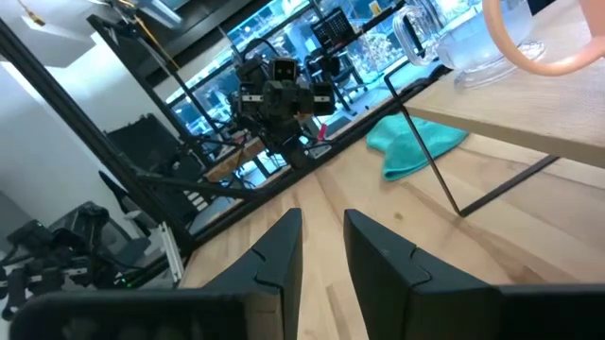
| left or right from the jaws to the orange mug at (574, 62) | Right |
| the orange mug at (574, 62) along-axis offset from fingertips | 47 mm |
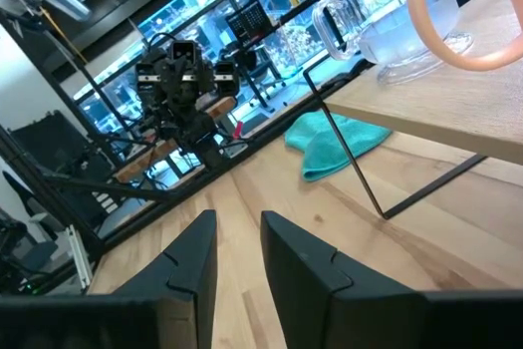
| left or right from the jaws to the orange mug at (521, 46) | Right |
| the orange mug at (521, 46) along-axis offset from fingertips | 44 mm |
